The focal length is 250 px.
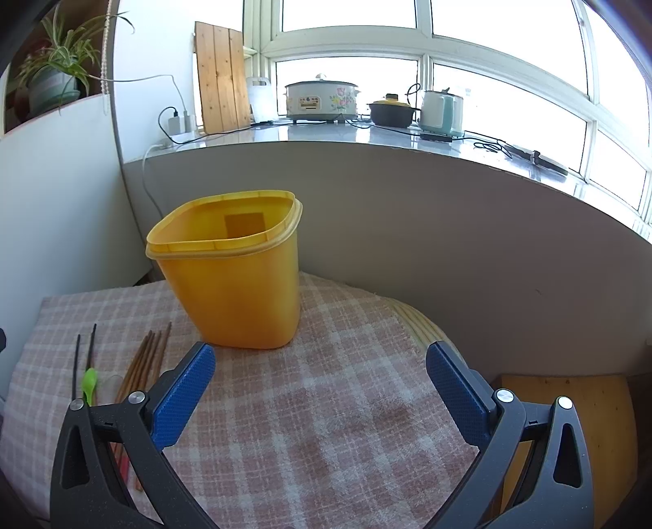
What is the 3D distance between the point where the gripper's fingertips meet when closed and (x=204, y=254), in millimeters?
108

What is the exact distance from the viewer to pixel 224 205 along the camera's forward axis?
0.267 m

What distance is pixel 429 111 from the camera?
645mm

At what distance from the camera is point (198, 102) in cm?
59.8

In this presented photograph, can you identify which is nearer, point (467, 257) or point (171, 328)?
point (171, 328)

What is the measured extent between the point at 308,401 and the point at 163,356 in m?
0.182

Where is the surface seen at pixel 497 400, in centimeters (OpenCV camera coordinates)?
(5.8, 4.3, 5.9)

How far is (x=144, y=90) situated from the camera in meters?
0.398

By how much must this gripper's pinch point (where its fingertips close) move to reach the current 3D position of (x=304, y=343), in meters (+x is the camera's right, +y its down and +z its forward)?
(-0.020, 0.044, 0.140)

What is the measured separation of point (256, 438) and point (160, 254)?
0.178 metres

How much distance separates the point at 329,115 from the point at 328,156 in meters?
0.509

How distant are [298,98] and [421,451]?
0.896 m

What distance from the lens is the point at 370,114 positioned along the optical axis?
2.460ft

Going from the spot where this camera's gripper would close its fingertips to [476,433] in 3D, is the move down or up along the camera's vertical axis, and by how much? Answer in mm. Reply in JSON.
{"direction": "down", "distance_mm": 16}

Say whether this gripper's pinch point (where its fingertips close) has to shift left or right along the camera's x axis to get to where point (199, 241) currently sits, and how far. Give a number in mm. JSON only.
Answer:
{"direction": "left", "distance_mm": 92}

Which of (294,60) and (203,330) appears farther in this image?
(294,60)

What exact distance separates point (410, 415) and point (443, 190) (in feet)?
0.891

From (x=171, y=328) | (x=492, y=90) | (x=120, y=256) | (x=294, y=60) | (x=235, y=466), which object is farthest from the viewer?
(x=294, y=60)

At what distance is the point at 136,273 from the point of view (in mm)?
567

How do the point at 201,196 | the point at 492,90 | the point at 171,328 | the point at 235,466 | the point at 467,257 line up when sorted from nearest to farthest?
the point at 235,466 → the point at 171,328 → the point at 467,257 → the point at 201,196 → the point at 492,90

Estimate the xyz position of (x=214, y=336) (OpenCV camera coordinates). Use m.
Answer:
(-0.116, 0.073, 0.252)

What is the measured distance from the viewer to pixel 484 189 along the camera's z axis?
270 millimetres

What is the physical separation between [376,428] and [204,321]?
0.639 ft

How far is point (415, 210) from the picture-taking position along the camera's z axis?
1.055 ft

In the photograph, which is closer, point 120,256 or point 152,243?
point 152,243

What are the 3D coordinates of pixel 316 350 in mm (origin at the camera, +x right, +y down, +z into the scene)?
(-5, 86, 263)

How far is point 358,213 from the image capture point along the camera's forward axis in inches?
13.85
